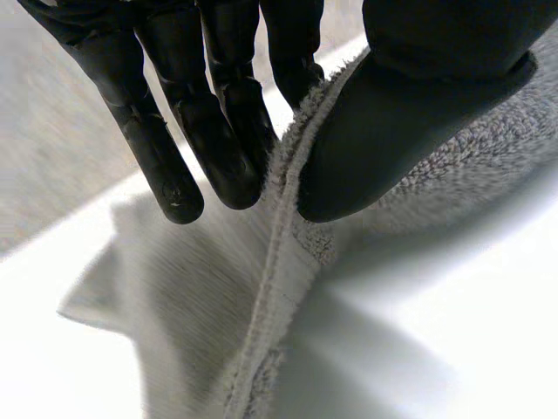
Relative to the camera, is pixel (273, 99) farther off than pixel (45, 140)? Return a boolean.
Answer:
true
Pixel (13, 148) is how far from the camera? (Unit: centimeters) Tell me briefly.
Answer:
Estimated at 49.5 cm.
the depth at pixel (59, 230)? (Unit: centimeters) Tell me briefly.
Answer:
Estimated at 49.9 cm.
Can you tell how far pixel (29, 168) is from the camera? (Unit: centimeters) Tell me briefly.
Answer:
Pixel (29, 168) sits about 50.9 cm away.
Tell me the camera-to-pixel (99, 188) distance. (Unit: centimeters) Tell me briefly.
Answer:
Somewhere near 56.9 cm.
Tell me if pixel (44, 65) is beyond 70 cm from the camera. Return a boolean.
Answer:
false
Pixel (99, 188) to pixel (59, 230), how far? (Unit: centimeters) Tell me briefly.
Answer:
It comes to 10.0 cm.
